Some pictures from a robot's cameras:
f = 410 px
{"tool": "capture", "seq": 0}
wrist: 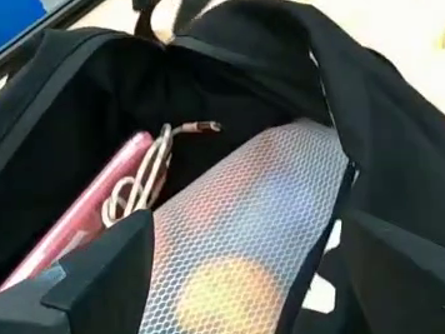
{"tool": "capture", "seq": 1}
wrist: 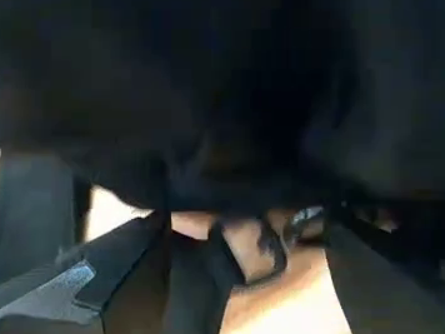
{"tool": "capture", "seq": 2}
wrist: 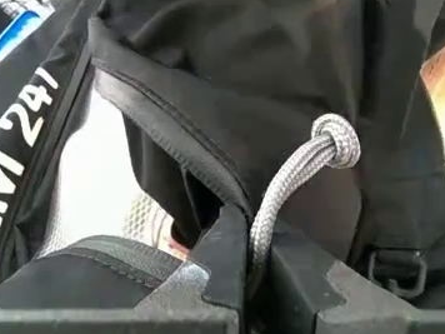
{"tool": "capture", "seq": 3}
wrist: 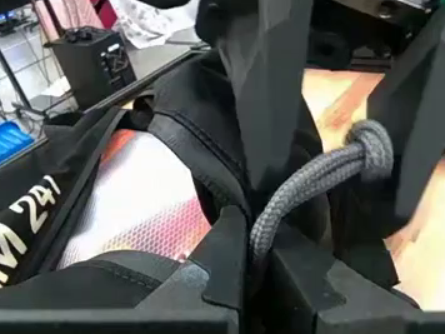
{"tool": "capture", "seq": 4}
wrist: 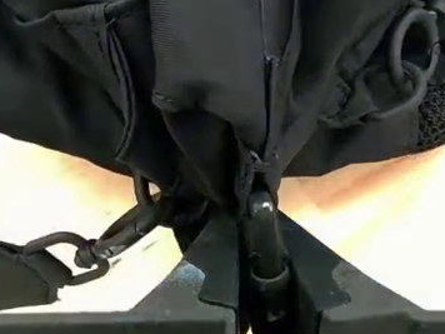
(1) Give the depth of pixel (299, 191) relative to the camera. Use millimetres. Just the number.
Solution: 171
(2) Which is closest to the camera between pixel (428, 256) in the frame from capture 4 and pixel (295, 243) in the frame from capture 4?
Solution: pixel (295, 243) in the frame from capture 4
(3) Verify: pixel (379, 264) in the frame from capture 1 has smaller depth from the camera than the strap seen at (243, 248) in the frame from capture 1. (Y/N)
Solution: Y.
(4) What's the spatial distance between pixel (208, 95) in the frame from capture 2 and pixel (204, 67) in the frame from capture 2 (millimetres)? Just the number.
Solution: 15
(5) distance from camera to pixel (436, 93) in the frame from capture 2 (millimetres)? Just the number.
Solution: 262
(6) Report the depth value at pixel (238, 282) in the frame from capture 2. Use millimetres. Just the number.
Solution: 67
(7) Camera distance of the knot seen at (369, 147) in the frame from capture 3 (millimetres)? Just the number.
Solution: 100
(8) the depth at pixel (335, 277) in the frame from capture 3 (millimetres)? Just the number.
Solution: 68
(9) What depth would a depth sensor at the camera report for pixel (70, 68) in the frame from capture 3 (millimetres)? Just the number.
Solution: 2736
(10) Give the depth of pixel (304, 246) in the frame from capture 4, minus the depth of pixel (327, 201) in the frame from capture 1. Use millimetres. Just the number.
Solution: -25
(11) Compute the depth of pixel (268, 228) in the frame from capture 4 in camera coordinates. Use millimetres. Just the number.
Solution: 75
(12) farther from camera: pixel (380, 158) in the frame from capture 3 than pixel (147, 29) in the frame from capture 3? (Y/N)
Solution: N.
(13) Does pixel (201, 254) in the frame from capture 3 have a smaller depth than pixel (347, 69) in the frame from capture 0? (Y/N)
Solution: Y.
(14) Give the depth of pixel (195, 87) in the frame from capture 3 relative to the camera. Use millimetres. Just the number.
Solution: 125
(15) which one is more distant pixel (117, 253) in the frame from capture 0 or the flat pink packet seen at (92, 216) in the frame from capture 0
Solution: flat pink packet seen at (92, 216) in the frame from capture 0
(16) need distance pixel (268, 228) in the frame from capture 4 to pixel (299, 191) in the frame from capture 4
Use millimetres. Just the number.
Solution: 99
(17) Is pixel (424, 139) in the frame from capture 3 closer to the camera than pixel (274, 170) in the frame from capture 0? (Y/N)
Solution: Y.
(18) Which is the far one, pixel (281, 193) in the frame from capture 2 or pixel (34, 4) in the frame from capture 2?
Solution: pixel (34, 4) in the frame from capture 2
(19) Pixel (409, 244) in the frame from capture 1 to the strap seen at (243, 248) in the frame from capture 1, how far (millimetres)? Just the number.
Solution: 59
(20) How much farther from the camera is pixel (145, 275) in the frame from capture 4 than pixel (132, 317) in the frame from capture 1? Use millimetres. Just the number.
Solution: 96
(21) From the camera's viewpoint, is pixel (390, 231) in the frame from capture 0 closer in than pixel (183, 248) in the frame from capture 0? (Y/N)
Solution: Y.
